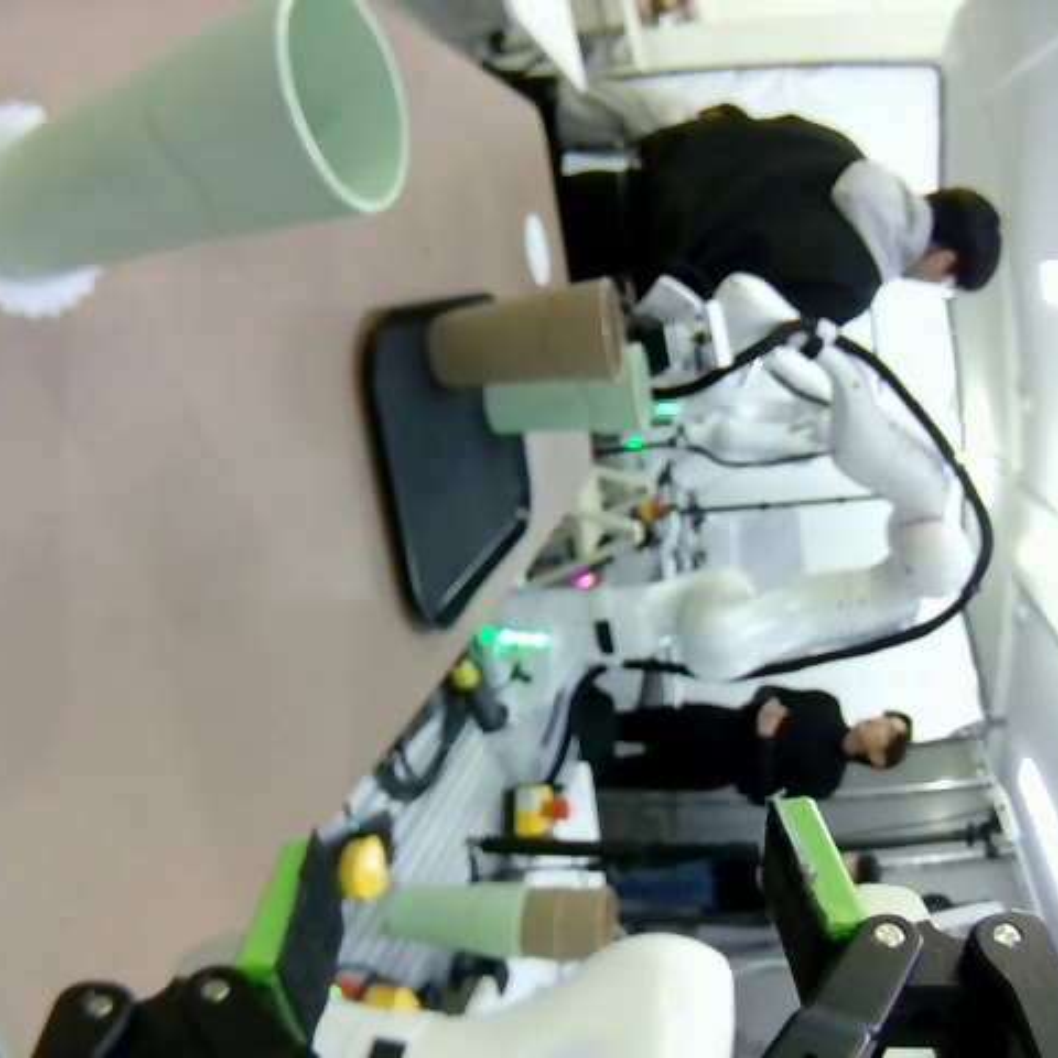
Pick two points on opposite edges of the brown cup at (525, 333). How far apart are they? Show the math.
True span ≈ 6.3 cm
Edges: (518, 297), (535, 380)
Span in pixels = sqrt((535 - 518)^2 + (380 - 297)^2) = 85 px
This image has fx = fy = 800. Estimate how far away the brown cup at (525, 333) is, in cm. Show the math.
Depth = focal length * true span / span in pixels = 800 * 6.3 / 85 = 59.3 cm
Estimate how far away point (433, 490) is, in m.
0.661
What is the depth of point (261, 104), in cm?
19.6
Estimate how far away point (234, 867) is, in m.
0.414
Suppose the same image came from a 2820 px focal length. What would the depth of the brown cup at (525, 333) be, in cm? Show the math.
Depth = focal length * true span / span in pixels = 2820 * 6.3 / 85 = 209.0 cm
